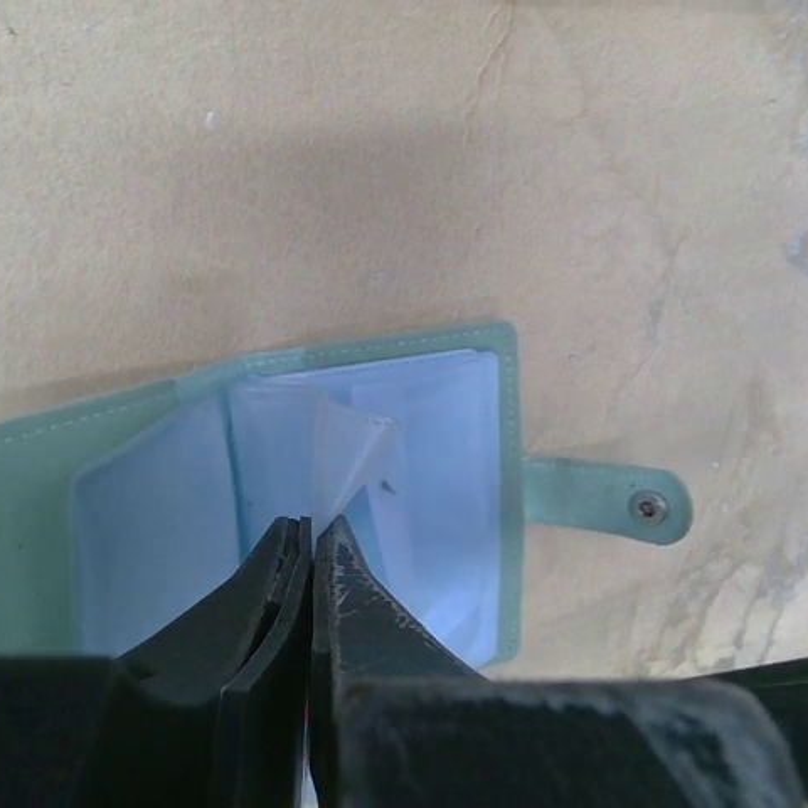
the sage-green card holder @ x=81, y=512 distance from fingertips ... 6 centimetres
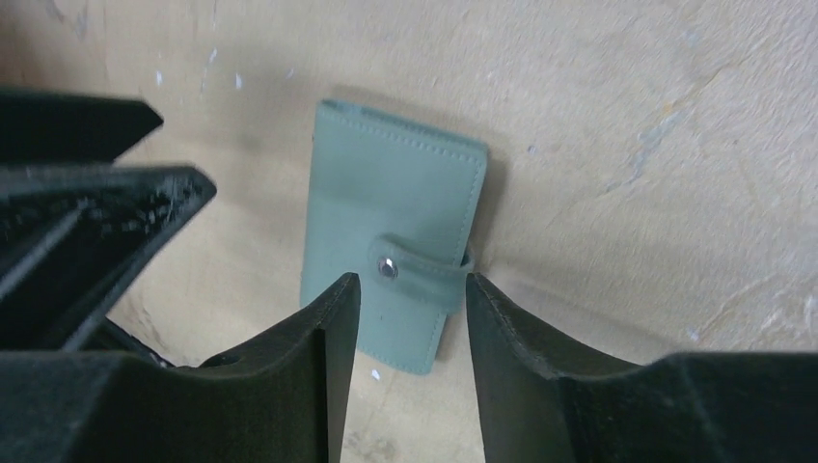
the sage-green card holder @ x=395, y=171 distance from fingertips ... 4 centimetres
